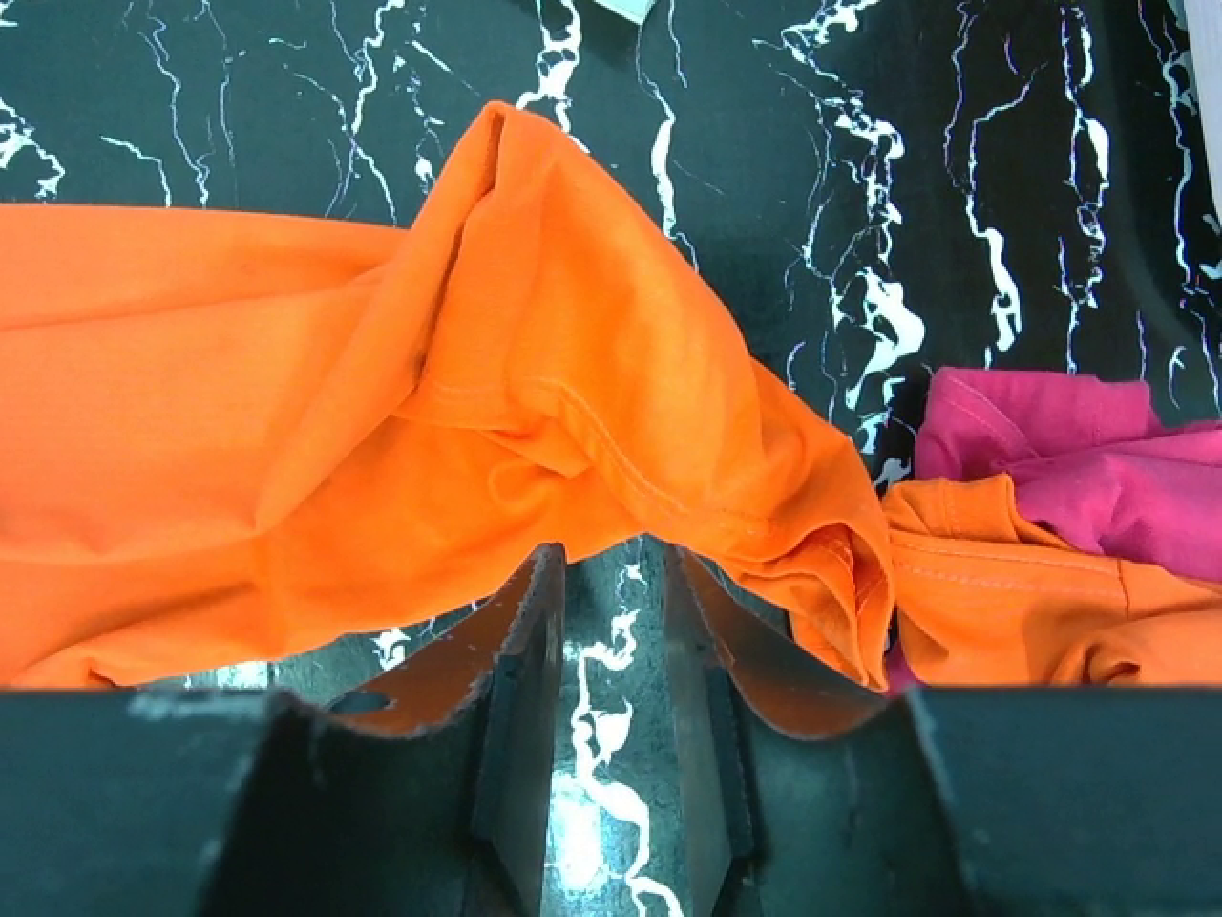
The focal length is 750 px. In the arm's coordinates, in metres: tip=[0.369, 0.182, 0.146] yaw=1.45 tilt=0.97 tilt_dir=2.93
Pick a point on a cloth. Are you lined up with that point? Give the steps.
Cloth: pixel (1121, 486)
Spot straight below the gripper: (572, 552)
Gap right in the image: about 0.171 m
Gap up in the image: about 0.019 m
Image right, in the arm's axes = (cos(yaw), sin(yaw)) = (cos(1.45), sin(1.45)) = (0.121, 0.993)
Image up, in the arm's axes = (-sin(yaw), cos(yaw)) = (-0.993, 0.121)
Move = gap right * image right + gap up * image up = 0.171 * (0.121, 0.993) + 0.019 * (-0.993, 0.121) = (0.002, 0.172) m
Goal = tip + move = (0.369, 0.182) + (0.002, 0.172) = (0.371, 0.354) m
Distance to move = sqrt(0.002^2 + 0.172^2) = 0.172 m
Lined up (within 0.02 m)? 0.172 >= 0.02, so no
